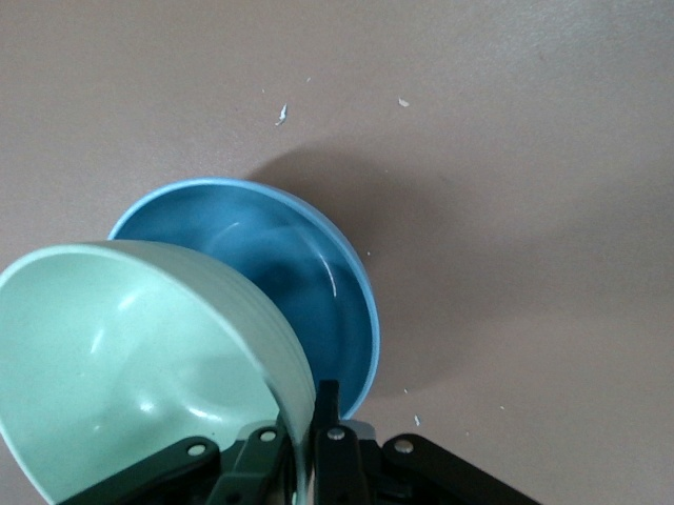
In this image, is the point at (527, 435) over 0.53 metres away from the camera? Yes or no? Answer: No.
